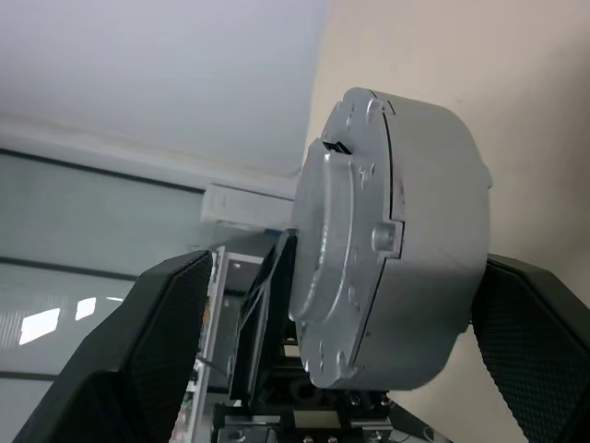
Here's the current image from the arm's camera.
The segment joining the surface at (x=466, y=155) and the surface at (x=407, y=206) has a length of 2.2 cm.
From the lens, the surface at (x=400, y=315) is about 7.5 cm away.
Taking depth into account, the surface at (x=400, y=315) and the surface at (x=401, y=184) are 2.7 cm apart.
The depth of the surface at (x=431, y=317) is 7.7 cm.
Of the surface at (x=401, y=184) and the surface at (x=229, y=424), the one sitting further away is the surface at (x=229, y=424).
